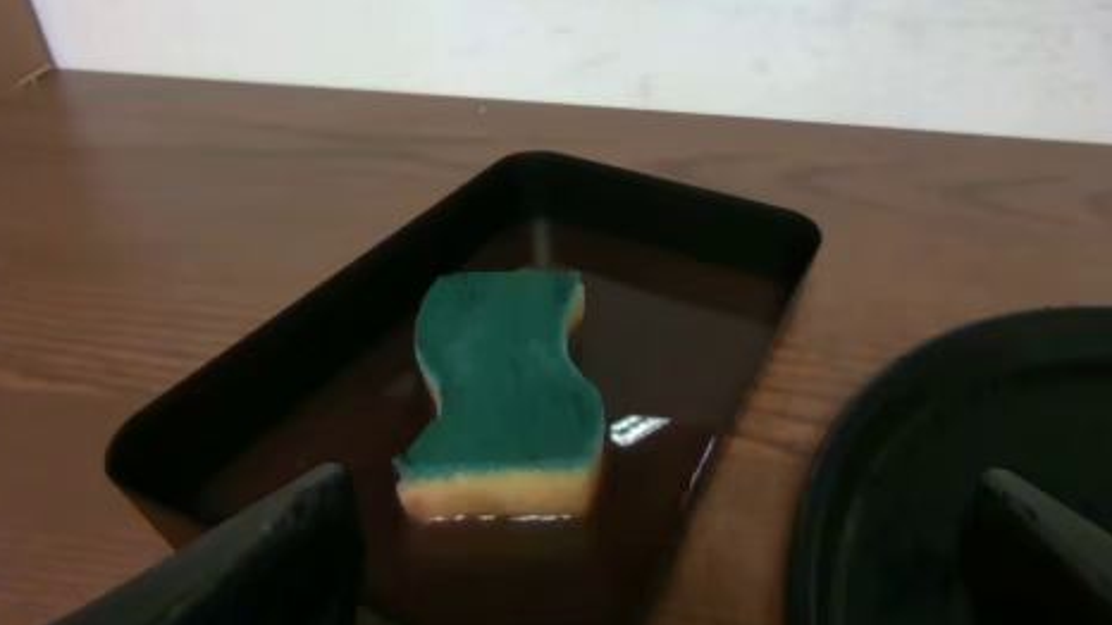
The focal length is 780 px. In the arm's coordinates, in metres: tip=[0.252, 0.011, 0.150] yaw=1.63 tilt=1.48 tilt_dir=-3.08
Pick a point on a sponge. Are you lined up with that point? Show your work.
Sponge: at (502, 392)
Going straight down, the gripper lands: below the image
Offset right in the image ≈ -0.055 m
Offset up in the image ≈ 0.158 m
Image right, in the arm's axes = (cos(yaw), sin(yaw)) = (cos(1.63), sin(1.63)) = (-0.059, 0.998)
Image up, in the arm's axes = (-sin(yaw), cos(yaw)) = (-0.998, -0.059)
Move = offset right × image right + offset up × image up = -0.055 × (-0.059, 0.998) + 0.158 × (-0.998, -0.059) = (-0.154, -0.064) m
New position = tip + move = (0.252, 0.011) + (-0.154, -0.064) = (0.098, -0.053) m
Length of the move = √((-0.154)² + (-0.064)²) = 0.167 m
Lined up (within 0.02 m)? 0.167 ≥ 0.02, so no
